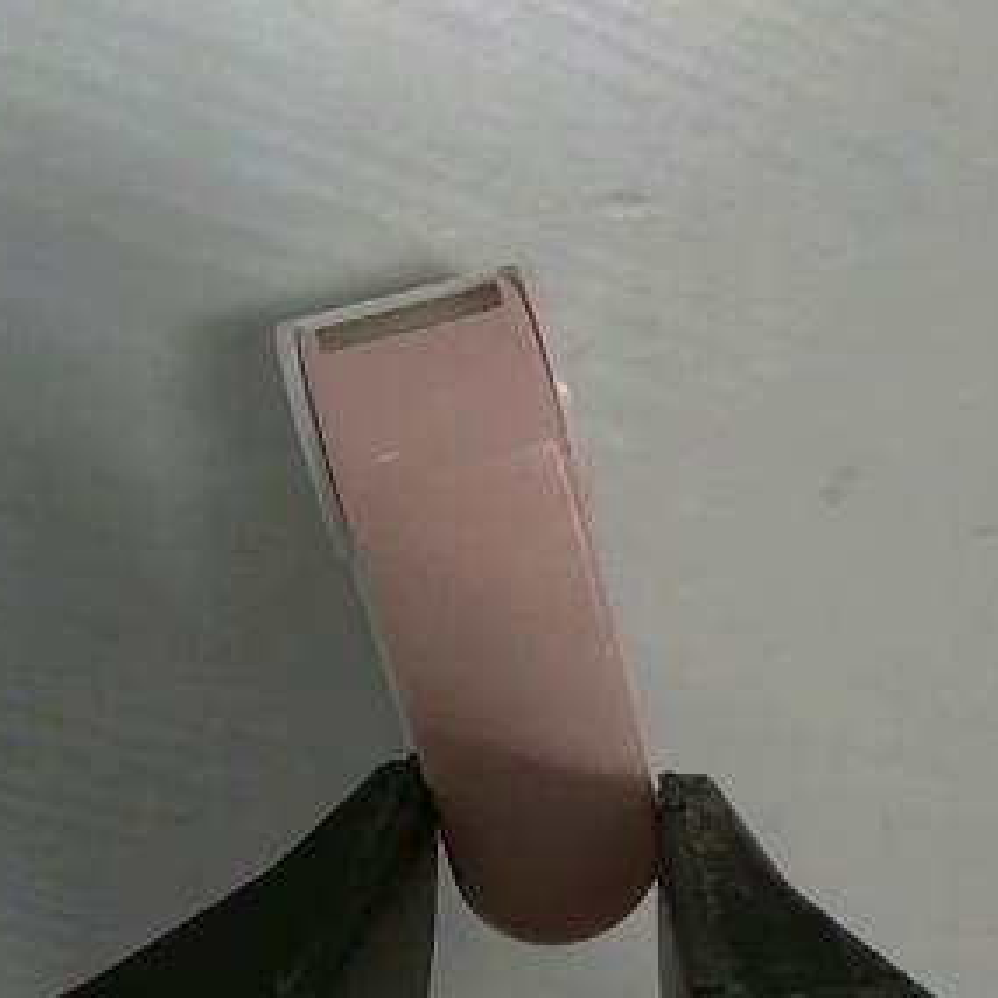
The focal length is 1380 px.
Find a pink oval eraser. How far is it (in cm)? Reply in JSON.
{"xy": [481, 607], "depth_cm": 13.3}
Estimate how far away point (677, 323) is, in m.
0.172
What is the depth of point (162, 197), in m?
0.150
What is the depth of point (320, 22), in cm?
14.7
